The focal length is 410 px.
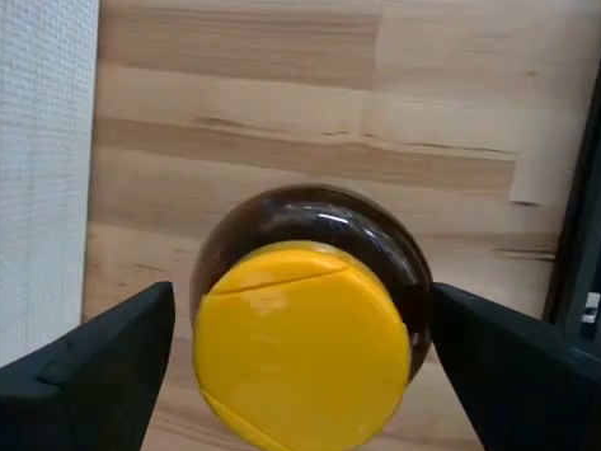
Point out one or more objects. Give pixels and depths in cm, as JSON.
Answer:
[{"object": "amber yellow-capped bottle", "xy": [301, 320], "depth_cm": 8.3}]

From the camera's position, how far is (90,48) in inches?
8.05

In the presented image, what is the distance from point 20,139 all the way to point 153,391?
0.136 metres

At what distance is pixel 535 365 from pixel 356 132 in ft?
0.498

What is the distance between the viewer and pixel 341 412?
3.40 inches

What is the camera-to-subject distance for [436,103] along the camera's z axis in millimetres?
203

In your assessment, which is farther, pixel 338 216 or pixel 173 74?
pixel 173 74

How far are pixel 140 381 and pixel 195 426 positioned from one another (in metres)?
0.180

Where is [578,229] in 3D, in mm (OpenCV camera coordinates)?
(127, 2, 199)

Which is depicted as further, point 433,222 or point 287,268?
point 433,222

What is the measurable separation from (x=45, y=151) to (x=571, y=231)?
0.248 m

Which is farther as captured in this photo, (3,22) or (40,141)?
(40,141)

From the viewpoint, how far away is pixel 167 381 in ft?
0.769

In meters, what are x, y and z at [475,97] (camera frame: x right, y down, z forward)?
(0.082, -0.061, 0.201)

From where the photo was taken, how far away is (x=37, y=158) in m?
0.175

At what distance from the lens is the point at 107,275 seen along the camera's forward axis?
0.227 metres

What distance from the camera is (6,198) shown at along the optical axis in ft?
0.526

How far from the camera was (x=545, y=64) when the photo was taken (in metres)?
0.197
